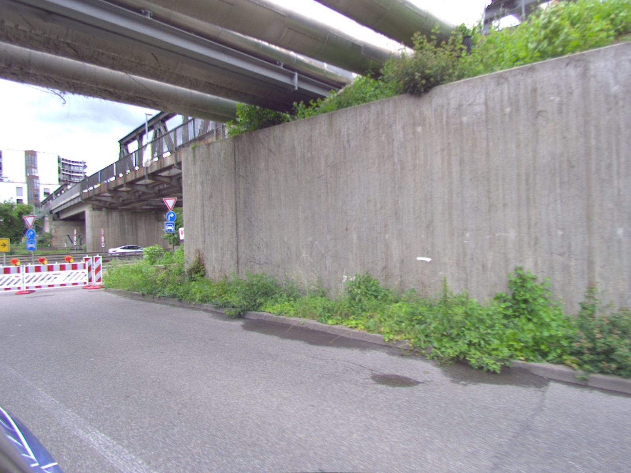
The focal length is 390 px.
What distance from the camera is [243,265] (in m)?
10.2

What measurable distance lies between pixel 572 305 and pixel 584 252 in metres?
0.82

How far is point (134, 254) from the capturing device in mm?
41625

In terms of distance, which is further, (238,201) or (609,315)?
(238,201)

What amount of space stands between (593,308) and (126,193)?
36.9 m

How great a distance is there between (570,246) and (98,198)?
46.3m

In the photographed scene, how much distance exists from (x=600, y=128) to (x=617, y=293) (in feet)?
6.69

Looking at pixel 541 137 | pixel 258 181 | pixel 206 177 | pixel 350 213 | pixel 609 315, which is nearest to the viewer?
pixel 609 315

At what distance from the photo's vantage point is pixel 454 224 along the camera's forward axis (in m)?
6.20

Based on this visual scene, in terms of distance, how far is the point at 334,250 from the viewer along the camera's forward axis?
26.1ft

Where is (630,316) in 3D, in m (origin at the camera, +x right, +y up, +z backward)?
(3.78, -0.93, -4.59)

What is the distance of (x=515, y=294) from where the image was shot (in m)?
5.54

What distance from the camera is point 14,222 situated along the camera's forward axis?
60545 mm

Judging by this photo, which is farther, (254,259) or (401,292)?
(254,259)

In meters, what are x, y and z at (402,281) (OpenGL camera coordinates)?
(1.52, -0.77, -6.87)

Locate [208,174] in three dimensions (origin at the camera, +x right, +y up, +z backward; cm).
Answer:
(-304, 170, -1126)

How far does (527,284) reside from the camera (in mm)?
5446

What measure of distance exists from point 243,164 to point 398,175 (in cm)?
458

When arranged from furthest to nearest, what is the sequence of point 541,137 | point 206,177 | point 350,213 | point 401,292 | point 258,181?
1. point 206,177
2. point 258,181
3. point 350,213
4. point 401,292
5. point 541,137

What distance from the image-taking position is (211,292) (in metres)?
9.21

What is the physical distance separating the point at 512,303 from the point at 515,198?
148 cm

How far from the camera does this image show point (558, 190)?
17.1 ft

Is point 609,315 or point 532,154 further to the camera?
point 532,154
